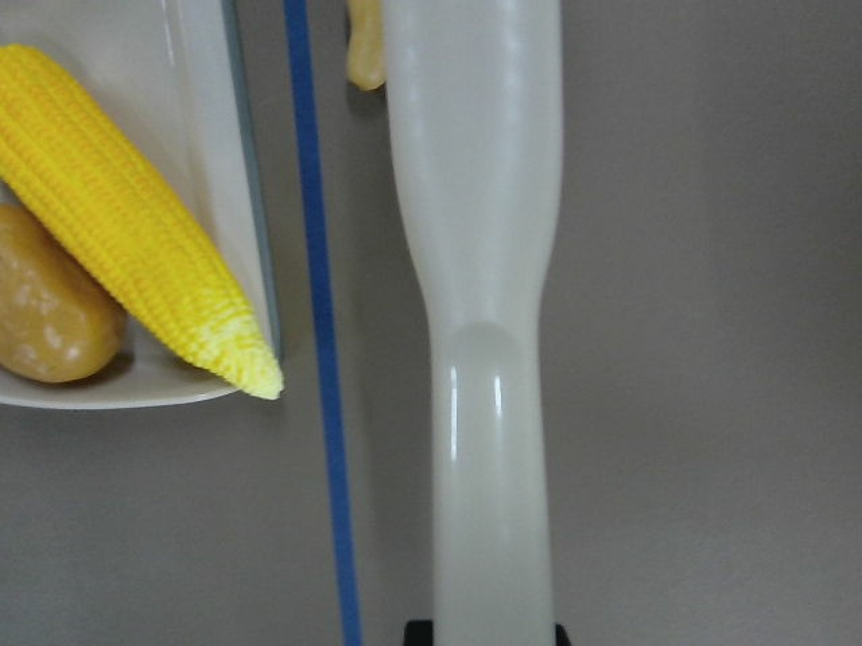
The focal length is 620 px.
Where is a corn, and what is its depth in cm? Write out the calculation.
Location: (70, 164)
Endpoints: (86, 268), (172, 191)
Size in the image = √((172 − 86)² + (268 − 191)²) = 115 px
Actual size ≈ 4.7 cm
Depth = focal length × actual size / size in the image = 620 × 4.7 / 115 = 25.3 cm
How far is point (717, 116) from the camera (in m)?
0.26
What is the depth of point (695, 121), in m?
0.26
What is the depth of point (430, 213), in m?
0.12
